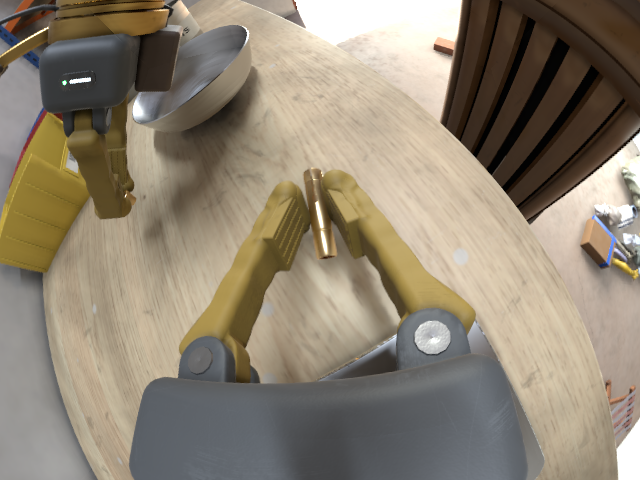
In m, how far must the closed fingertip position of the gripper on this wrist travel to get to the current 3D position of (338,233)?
0.041

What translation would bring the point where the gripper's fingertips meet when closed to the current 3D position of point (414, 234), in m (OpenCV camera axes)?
(0.063, 0.019, 0.021)

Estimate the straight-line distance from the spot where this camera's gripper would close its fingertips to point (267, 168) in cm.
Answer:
8.0

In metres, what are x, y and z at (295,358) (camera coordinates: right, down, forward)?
(-0.016, 0.077, 0.152)

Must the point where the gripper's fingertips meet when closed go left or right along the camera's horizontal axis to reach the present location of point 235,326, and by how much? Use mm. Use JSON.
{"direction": "left", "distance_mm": 27}

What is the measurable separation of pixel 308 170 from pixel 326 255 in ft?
0.160

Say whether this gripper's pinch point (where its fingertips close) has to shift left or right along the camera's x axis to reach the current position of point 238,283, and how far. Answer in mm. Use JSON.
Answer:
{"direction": "left", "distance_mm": 27}

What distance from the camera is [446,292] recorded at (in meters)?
0.063

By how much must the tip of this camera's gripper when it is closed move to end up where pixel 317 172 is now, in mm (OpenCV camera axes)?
(1, -15, 4)

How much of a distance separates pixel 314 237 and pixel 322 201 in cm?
2.0

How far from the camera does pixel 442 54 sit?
3.748 ft

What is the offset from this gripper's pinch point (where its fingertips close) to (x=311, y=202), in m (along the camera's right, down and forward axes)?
(-0.002, 0.002, 0.000)

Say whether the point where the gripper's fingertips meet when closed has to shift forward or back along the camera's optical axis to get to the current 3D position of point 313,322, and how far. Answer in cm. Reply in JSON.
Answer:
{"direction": "forward", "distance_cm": 2.2}

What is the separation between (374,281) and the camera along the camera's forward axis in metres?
0.154

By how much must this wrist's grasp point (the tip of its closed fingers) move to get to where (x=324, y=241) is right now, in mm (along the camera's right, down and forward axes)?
(5, 23, -6)

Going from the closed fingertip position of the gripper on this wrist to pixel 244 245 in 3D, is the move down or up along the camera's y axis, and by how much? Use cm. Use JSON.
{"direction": "down", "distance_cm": 2.5}

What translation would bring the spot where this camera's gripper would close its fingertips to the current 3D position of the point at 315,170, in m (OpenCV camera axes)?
(0.000, -0.016, 0.004)

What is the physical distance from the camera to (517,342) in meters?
0.120

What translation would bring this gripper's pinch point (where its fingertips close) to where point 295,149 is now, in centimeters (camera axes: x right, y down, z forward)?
(-1.7, -5.0, 5.9)
